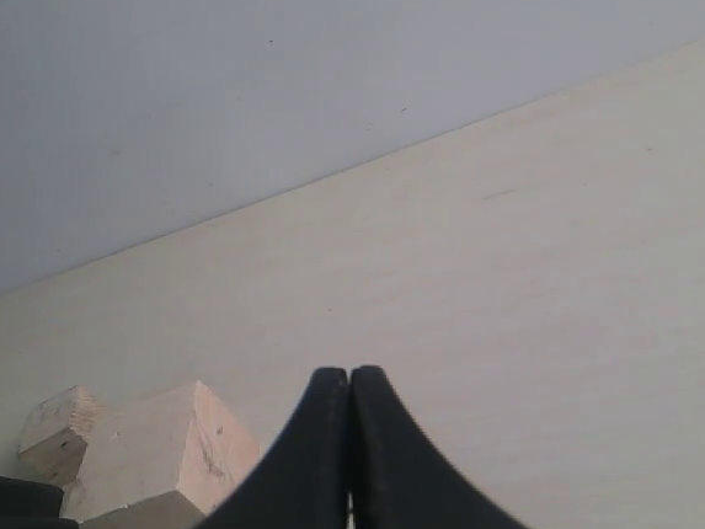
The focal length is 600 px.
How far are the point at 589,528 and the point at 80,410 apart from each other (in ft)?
1.257

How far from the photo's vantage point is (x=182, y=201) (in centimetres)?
72.9

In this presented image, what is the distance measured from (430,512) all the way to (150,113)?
65.3 cm

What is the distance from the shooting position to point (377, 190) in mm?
620

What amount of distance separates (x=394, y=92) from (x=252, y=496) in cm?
58.3

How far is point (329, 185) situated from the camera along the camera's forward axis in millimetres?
669

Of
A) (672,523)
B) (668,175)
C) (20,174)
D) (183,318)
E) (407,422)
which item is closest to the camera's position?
(407,422)

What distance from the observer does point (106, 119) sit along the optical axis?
661 mm

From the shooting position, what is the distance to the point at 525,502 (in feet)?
1.063

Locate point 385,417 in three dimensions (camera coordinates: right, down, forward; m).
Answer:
(0.005, 0.024, 0.095)

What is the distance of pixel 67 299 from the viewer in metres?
0.746

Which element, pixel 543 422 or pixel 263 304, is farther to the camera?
pixel 263 304

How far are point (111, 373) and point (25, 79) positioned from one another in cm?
32.5

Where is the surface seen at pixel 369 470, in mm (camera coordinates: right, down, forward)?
(2, 27, 82)

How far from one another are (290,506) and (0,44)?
690 millimetres

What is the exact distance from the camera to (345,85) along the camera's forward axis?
0.615 m

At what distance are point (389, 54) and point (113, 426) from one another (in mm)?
414

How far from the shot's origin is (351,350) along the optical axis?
18.28 inches

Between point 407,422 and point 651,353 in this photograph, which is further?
point 651,353

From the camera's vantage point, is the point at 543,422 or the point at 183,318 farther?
the point at 183,318

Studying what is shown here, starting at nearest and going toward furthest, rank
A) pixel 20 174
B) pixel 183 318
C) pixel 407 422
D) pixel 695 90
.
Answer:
pixel 407 422
pixel 695 90
pixel 183 318
pixel 20 174

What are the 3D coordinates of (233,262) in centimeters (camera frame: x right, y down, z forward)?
(-12.6, -0.2, 63.9)

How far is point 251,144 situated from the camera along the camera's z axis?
2.198 ft
